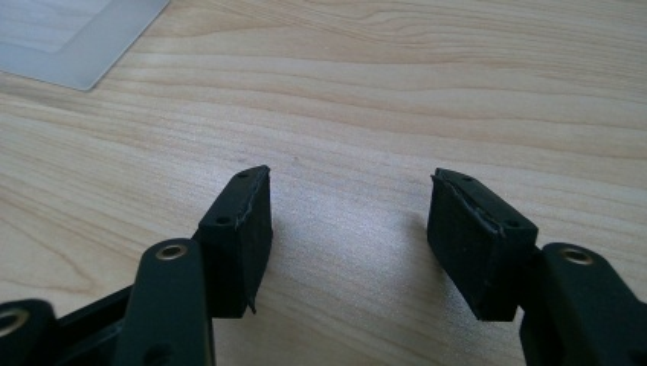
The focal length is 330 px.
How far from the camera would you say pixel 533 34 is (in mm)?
159

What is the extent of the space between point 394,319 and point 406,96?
8.8cm

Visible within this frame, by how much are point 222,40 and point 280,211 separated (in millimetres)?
94

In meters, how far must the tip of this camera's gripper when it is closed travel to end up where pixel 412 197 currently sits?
0.023

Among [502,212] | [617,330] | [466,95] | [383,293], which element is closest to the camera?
[617,330]

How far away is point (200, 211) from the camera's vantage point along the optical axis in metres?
0.114

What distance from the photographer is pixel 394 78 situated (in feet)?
0.473

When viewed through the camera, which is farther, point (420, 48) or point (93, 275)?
point (420, 48)

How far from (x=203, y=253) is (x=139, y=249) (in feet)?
0.172

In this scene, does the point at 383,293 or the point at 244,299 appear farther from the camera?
the point at 383,293

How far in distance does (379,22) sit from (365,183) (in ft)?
0.301

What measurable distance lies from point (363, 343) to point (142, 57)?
150 millimetres

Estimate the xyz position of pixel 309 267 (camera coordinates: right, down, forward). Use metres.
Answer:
(-0.004, 0.027, 0.104)

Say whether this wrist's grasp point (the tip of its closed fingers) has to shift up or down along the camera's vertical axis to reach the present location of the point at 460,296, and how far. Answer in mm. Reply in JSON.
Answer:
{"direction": "down", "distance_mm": 28}

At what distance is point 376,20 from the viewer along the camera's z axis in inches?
6.45

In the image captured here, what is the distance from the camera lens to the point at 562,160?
124 millimetres

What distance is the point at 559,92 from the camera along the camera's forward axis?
5.55 inches

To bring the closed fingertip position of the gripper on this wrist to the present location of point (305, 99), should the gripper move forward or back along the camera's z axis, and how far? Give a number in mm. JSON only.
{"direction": "forward", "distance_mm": 26}

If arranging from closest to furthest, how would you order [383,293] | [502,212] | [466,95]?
1. [502,212]
2. [383,293]
3. [466,95]

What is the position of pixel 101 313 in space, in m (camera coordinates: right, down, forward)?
(-0.042, 0.025, 0.063)

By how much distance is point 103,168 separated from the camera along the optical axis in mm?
122

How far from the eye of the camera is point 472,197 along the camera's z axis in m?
0.075

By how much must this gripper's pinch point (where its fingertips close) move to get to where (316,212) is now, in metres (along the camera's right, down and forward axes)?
(-0.011, 0.004, 0.001)

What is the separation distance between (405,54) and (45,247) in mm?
158

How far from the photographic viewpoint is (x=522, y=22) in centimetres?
16.4

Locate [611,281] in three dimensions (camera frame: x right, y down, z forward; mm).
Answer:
(49, 17, 56)

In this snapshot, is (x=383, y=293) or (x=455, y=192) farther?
(x=383, y=293)
